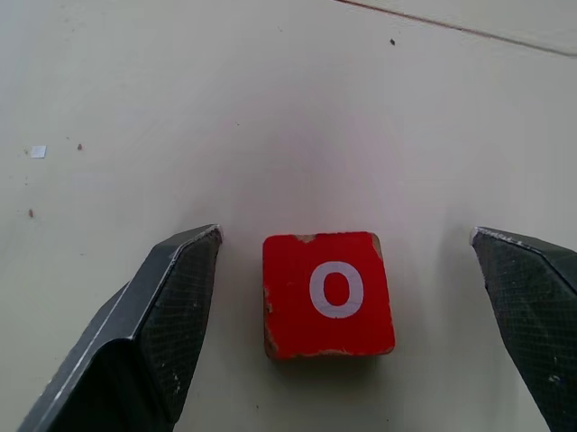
The photo places the spot at (163, 292) at a depth of 66 mm.
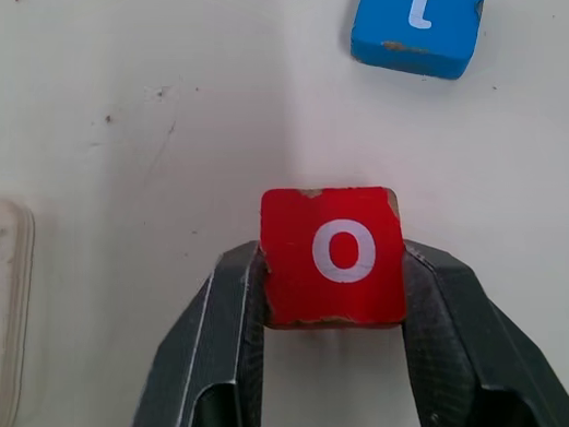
The photo places the spot at (464, 379) at a depth of 61 mm.
